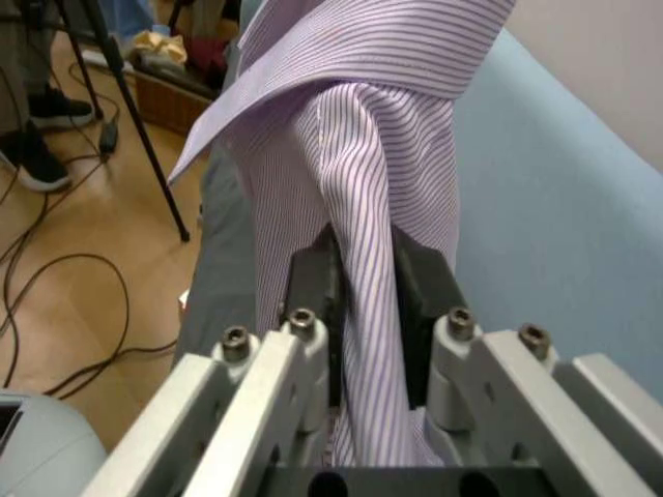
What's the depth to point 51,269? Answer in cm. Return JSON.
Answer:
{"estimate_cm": 99.1}
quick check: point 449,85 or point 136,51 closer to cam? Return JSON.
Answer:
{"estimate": "point 449,85"}
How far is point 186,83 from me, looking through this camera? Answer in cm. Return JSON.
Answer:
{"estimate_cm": 134.0}
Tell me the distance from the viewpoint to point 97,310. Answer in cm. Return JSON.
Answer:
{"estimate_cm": 95.9}
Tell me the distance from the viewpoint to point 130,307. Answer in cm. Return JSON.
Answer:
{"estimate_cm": 98.5}
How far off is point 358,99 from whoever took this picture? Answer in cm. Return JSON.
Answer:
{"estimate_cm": 12.6}
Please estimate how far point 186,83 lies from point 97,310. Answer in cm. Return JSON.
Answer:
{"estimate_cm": 74.4}
